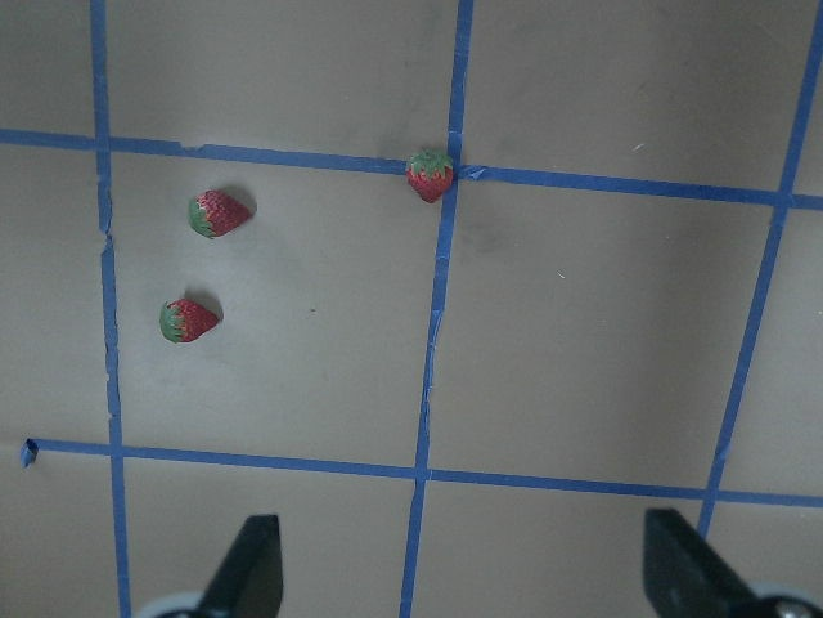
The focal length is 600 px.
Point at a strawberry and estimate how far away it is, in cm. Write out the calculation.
Location: (220, 213)
Opposite edges: (192, 226), (238, 200)
Apparent size = √((238 − 192)² + (226 − 200)²) = 53 px
True size ≈ 3.5 cm
Depth = focal length × true size / apparent size = 600 × 3.5 / 53 = 39.6 cm
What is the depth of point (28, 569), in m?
0.50
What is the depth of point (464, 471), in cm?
47.6
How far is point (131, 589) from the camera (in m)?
0.51
